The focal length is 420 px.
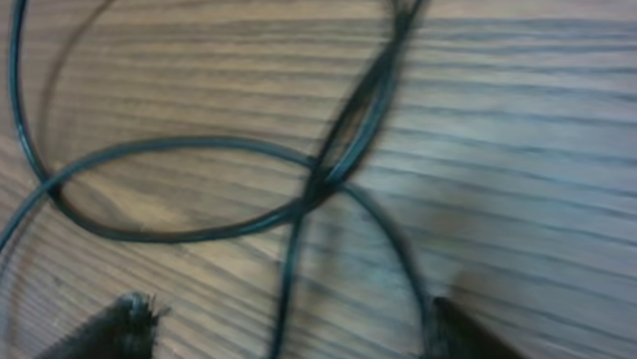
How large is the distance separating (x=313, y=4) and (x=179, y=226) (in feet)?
0.330

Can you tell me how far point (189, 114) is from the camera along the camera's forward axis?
0.169 metres

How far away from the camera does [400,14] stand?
0.488 ft

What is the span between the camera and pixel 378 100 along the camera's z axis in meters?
0.146

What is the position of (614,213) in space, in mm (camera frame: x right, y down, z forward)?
(83, 9, 123)

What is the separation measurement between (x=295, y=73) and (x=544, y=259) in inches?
4.03

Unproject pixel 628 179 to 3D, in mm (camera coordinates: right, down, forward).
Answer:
(87, 0, 123)

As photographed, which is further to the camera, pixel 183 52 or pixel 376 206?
pixel 183 52

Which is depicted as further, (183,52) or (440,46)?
(183,52)

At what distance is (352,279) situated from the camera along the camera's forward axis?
0.141 meters

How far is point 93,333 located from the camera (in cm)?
7.0

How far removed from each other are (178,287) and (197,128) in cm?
6.2

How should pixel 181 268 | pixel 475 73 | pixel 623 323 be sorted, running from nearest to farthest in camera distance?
1. pixel 623 323
2. pixel 475 73
3. pixel 181 268

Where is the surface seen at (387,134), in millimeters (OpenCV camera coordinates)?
(23, -16, 144)

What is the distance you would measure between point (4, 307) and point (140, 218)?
0.082 m

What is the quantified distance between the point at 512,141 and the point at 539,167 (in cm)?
1.1

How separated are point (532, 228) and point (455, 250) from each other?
0.90 inches

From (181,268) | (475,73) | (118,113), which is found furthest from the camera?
(118,113)

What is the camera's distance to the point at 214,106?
0.544 ft

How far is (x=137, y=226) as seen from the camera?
0.168 m

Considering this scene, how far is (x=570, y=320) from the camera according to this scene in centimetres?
12.2

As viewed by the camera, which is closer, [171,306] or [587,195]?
[587,195]

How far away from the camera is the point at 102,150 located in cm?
17.9
